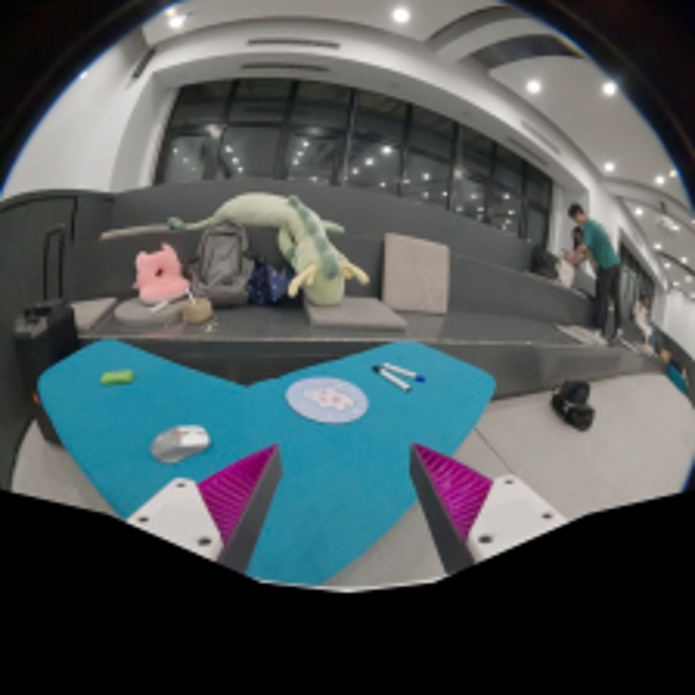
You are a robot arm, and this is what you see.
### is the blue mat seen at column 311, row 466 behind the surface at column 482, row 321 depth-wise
No.

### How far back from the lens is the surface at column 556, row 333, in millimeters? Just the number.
1854

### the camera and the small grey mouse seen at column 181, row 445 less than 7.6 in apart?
No.

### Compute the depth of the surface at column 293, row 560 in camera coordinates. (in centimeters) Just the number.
27.2

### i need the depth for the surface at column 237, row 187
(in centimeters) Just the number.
163.1

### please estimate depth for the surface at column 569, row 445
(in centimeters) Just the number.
110.6

